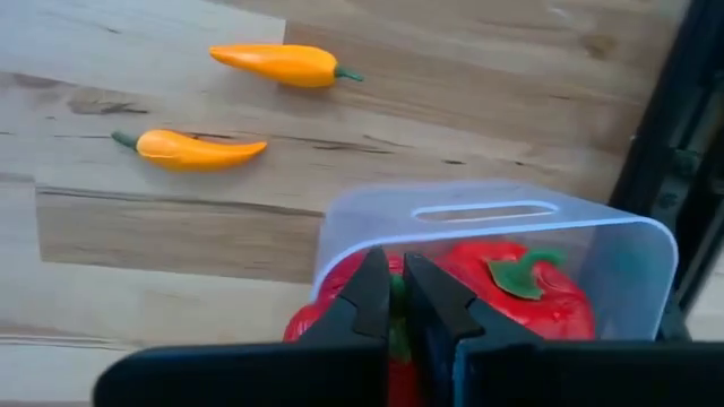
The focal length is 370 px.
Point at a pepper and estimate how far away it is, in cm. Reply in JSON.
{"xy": [300, 66], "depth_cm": 16.0}
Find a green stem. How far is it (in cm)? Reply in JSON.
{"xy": [341, 72], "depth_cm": 16.9}
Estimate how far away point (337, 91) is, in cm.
17.6
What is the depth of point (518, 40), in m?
0.18
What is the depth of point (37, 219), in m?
0.17
